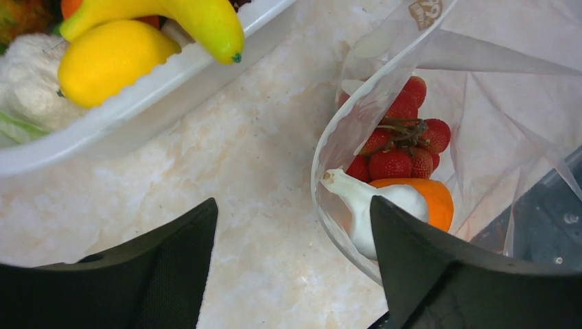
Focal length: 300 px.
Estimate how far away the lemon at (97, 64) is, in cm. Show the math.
Actual size ≈ 7.7 cm
Opposite edges: (61, 89), (153, 28)
Apparent size = √((153 − 61)² + (89 − 28)²) = 110 px
Depth = focal length × actual size ÷ apparent size = 300 × 7.7 ÷ 110 = 21.0 cm
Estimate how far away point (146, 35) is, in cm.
21.4
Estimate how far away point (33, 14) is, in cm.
25.2
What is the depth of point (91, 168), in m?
0.315
